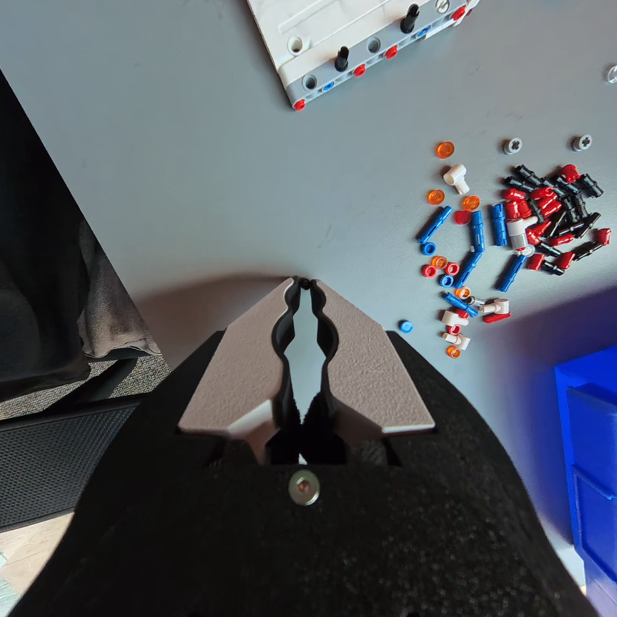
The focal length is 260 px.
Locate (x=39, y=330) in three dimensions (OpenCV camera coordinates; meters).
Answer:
(-0.245, 0.020, 0.236)

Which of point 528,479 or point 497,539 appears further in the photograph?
point 528,479

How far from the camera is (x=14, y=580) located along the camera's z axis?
3.610ft

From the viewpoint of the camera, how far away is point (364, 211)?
0.489 feet

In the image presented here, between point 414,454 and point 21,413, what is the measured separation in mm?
1324

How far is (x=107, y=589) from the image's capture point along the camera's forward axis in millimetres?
38

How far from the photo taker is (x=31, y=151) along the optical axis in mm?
200

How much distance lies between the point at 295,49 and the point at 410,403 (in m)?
0.163

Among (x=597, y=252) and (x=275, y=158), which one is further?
(x=597, y=252)

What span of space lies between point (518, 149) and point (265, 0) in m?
0.147

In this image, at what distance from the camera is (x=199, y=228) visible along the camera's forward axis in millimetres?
144

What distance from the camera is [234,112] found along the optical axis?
0.438 feet

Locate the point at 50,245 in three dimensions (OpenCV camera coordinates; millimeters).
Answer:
(-218, -53, 218)

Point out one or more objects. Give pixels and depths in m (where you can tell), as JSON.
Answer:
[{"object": "small black pin", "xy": [304, 283]}, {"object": "bench", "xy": [200, 150], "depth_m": 0.136}]

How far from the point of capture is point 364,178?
0.476ft

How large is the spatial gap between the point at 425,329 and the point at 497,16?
16.6 centimetres

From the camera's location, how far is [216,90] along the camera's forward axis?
13.1 cm

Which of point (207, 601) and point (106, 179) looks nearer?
point (207, 601)
